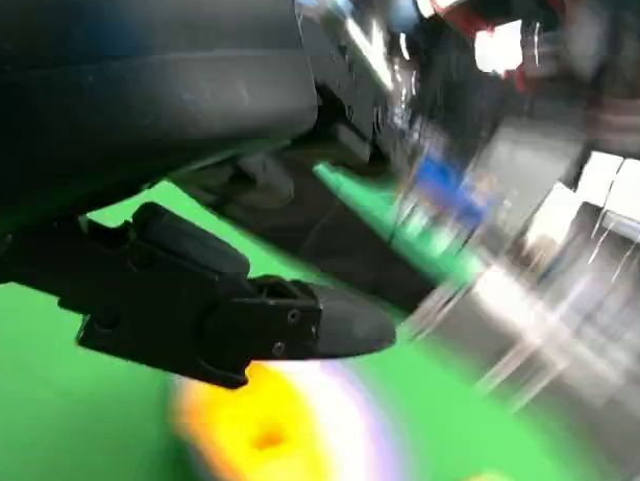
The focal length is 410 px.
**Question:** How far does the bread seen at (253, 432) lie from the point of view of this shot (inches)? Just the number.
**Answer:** 11.0

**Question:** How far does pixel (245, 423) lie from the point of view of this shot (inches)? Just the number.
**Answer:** 11.1

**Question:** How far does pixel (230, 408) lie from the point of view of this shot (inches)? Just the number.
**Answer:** 11.1

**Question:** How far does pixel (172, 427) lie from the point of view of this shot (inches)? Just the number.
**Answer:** 10.3

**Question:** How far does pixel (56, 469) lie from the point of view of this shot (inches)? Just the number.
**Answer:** 8.0

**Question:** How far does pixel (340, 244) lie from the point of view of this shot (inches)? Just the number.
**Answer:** 44.6

